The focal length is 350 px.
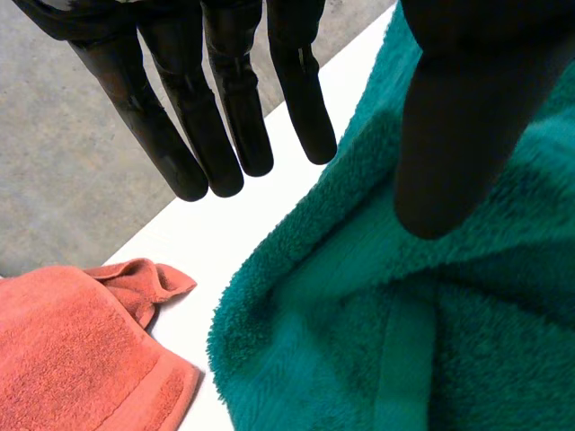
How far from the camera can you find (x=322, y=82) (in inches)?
23.42

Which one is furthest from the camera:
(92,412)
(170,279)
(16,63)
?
(16,63)

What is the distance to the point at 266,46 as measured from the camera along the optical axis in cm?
62.8

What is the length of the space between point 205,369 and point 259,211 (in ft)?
0.571

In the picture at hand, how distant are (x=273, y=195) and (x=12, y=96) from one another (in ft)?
1.556

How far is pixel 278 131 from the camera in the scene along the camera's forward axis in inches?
21.38

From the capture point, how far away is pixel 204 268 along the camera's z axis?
358mm

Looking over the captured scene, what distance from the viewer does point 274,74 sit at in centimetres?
65.0

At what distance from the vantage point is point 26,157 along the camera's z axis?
1.899 ft

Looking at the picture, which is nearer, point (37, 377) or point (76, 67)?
point (37, 377)

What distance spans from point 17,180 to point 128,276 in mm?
384

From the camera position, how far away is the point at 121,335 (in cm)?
30.9

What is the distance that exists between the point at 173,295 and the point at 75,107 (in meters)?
0.426

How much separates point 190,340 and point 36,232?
50.6 centimetres

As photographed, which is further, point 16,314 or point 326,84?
point 326,84

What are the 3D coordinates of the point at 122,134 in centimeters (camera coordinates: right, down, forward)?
(-28.8, -14.7, 61.0)

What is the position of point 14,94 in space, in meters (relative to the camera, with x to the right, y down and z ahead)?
(-0.426, -0.193, 0.544)

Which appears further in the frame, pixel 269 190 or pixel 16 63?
pixel 16 63

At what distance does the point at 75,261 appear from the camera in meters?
0.663

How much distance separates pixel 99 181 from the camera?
0.626 m

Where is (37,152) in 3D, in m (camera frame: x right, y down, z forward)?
(-0.417, -0.110, 0.581)

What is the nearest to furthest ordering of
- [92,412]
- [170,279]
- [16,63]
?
[92,412], [170,279], [16,63]

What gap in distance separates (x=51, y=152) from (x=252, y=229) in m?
0.447
